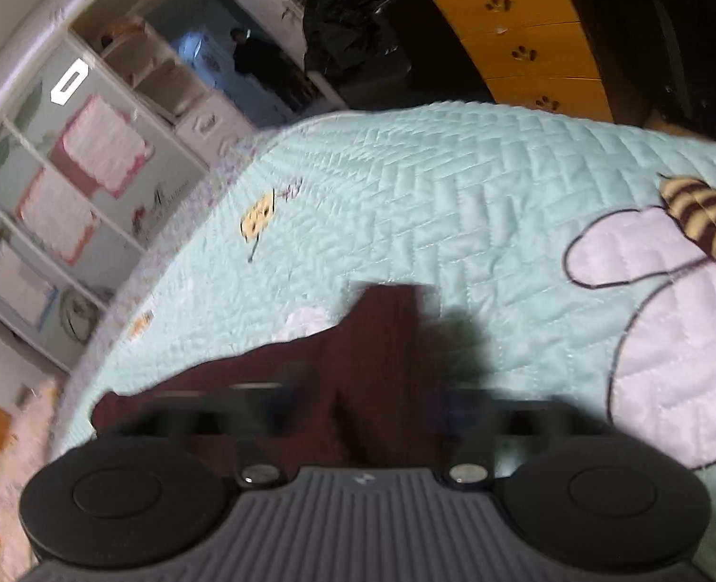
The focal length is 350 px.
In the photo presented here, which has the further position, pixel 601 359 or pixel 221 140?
pixel 221 140

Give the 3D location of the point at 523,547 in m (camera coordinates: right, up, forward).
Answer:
(0.025, -0.039, 0.038)

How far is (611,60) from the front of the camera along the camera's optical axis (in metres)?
0.515

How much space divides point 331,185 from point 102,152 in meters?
2.221

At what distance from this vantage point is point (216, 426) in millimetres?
80

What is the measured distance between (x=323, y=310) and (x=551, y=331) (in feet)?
0.495

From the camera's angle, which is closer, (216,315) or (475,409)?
(475,409)

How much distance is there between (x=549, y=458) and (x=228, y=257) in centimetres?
45.5

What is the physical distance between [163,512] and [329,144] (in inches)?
18.11

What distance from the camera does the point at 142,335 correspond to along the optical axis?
586 mm

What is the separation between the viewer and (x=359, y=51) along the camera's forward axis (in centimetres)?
116.4

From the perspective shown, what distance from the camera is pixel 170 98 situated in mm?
1999

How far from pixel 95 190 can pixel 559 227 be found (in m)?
2.488

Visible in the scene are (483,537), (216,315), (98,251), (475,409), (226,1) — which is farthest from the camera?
(226,1)

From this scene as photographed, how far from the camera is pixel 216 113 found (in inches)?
76.07

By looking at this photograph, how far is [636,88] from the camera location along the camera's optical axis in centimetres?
56.8

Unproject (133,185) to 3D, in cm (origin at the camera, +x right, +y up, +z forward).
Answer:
(-145.4, 67.1, 186.8)

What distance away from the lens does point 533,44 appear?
2.097 ft

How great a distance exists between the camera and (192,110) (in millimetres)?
1856

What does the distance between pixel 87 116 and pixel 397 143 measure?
2.347 m

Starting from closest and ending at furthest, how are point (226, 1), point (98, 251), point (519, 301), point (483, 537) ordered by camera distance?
point (483, 537) < point (519, 301) < point (98, 251) < point (226, 1)

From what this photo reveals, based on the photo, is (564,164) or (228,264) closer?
(564,164)

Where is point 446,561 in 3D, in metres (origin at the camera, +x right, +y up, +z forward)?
(0.012, -0.039, 0.038)
